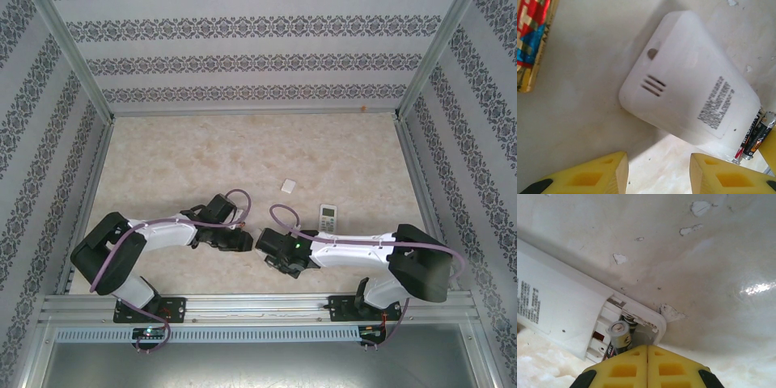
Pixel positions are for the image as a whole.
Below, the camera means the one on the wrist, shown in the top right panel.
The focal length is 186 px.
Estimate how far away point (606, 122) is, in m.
0.085
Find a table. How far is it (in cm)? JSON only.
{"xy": [580, 102], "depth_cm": 7.6}
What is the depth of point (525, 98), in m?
0.064
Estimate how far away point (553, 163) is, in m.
0.075
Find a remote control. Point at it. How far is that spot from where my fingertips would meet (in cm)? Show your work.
Where the fingertips would meet: at (659, 161), depth ≈ 9.4 cm
Remote control: at (689, 78), depth ≈ 8.5 cm
Ahead = object depth − fingertip depth = 8.5 − 9.4 = -0.9 cm
Right of the fingertips ≈ 1.4 cm
Down from the fingertips ≈ -4.1 cm
Straight-line distance = √(ahead² + right² + down²) = √((-0.9)² + 1.4² + (-4.1)²) = 4.4 cm
